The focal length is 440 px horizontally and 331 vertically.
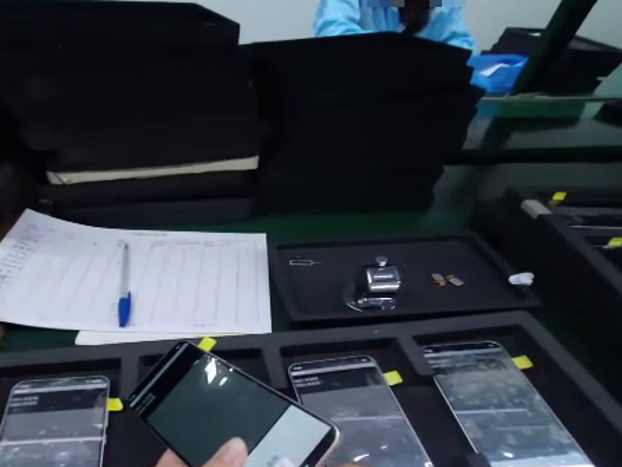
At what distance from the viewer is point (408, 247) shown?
55.1 cm

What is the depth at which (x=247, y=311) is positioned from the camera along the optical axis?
0.42 metres

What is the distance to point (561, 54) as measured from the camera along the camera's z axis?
111.4 centimetres

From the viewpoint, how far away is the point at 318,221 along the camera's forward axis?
63.2 cm

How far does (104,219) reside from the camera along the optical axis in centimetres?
53.4

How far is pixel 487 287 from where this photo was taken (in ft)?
1.61

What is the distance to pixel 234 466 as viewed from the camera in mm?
191

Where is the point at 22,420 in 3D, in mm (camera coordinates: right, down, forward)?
(-212, 179, 267)

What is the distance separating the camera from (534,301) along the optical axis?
18.58 inches

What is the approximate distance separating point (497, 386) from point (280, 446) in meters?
0.23

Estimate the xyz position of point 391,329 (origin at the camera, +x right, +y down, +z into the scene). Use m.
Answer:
(0.069, 0.112, 0.389)

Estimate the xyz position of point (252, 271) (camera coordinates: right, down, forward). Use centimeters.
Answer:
(-6.7, 5.5, 49.1)

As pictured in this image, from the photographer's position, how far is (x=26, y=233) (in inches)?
18.40

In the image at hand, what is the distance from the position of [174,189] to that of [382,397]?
39.3 cm
